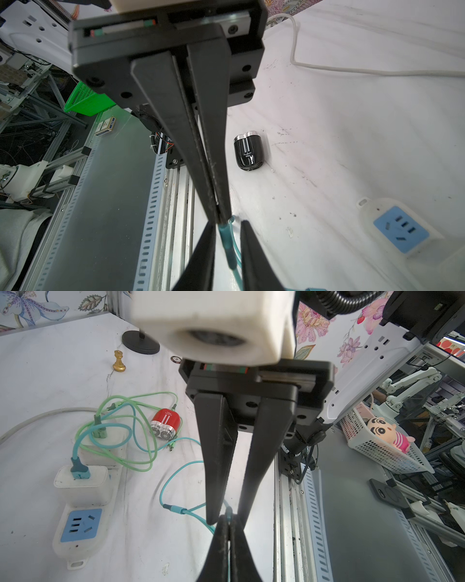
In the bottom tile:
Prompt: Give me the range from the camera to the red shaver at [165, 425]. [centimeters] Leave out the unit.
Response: 34.5

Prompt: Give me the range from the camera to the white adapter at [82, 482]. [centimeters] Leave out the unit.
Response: 18.6

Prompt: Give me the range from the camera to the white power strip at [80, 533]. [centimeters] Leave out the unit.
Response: 20.2

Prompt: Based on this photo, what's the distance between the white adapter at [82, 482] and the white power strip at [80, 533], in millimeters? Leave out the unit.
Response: 68

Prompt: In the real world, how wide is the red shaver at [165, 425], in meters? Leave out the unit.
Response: 0.058

